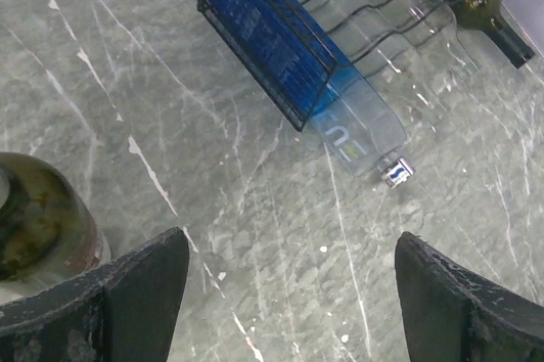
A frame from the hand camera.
**Question:** So is the wine bottle @ (12, 234) left of the fingers, or right of them?
1: right 2: left
**Answer:** 2

**Question:** Find the distance between the wine bottle @ (12, 234) and the camera.
1: 160.4 centimetres 2: 83.4 centimetres 3: 22.6 centimetres 4: 43.4 centimetres
**Answer:** 3

